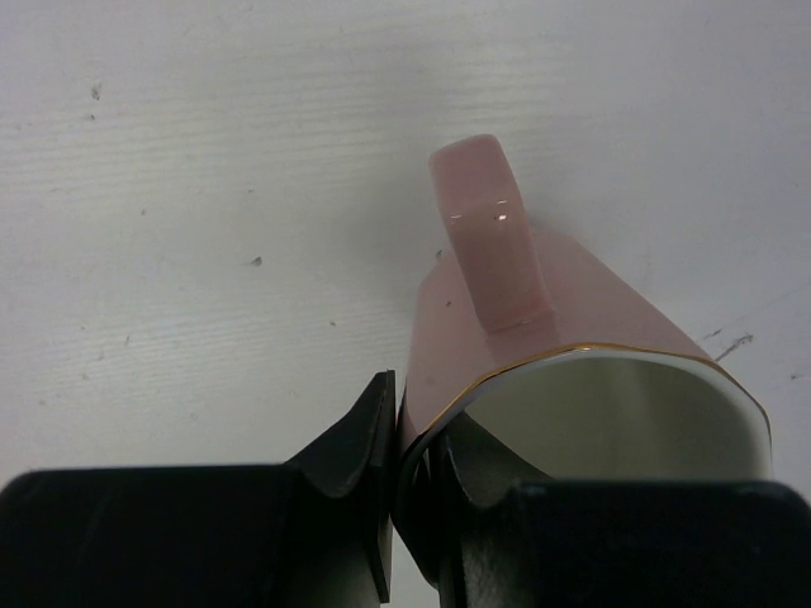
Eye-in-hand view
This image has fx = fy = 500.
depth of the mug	108 millimeters
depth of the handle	101 millimeters
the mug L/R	right
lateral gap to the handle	14 millimeters to the right
